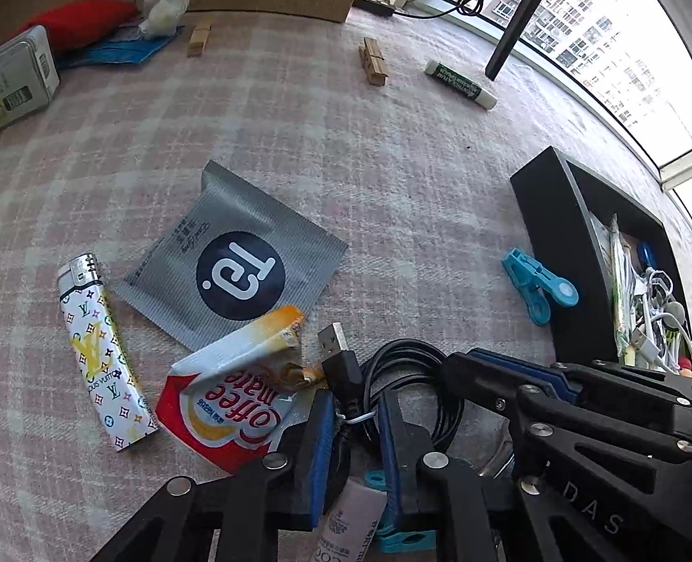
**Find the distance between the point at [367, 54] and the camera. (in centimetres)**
About 19.9 cm

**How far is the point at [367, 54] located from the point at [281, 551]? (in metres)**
About 0.307 m

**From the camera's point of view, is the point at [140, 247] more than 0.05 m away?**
Yes

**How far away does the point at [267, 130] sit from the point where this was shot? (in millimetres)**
About 158 mm

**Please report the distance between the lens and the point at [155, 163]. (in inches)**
About 5.2 in

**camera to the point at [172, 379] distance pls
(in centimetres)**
About 8.5 cm

